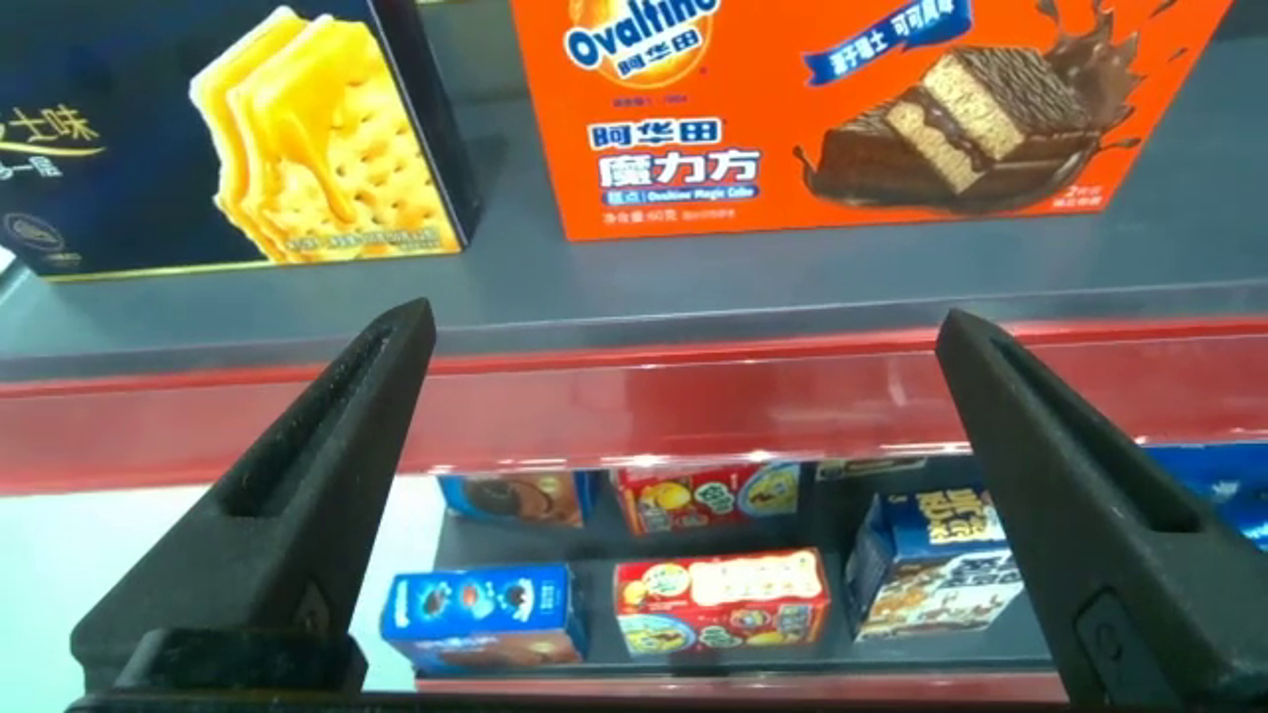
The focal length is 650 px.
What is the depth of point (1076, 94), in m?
0.21
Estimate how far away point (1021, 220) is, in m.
0.25
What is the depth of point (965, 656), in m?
0.49
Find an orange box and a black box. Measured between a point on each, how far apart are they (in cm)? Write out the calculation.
Orange box: pixel (870, 109), depth ≈ 21.8 cm
Black box: pixel (218, 139), depth ≈ 22.5 cm
Offset in the image plane ≈ 22.4 cm
Depth offset = 22.5 - 21.8 = 0.7 cm
Distance = √(offset in the image plane² + depth offset²) = √(22.4² + 0.7²) = 22.4 cm
